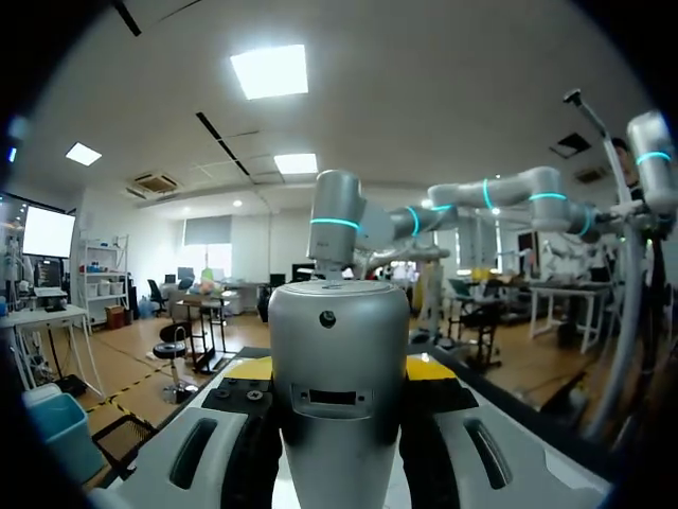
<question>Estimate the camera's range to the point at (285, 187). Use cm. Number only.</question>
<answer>378.9</answer>
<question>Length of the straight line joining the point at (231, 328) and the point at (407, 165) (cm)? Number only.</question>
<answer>408.7</answer>
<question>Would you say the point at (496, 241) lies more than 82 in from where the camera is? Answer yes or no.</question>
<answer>Yes</answer>
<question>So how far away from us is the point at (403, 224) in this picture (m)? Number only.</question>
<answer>0.646</answer>
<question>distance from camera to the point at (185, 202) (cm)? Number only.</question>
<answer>371.6</answer>
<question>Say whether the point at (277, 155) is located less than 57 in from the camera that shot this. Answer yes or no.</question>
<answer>No</answer>
